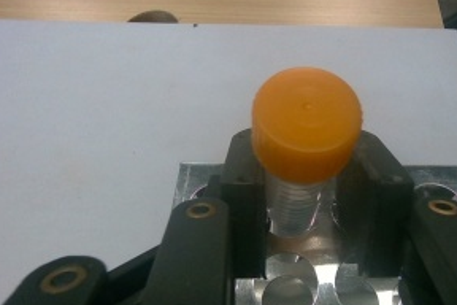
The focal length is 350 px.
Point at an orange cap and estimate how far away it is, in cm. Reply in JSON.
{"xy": [307, 110], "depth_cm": 6.0}
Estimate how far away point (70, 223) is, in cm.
19.0
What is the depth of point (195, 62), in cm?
24.9
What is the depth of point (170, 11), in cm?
31.1
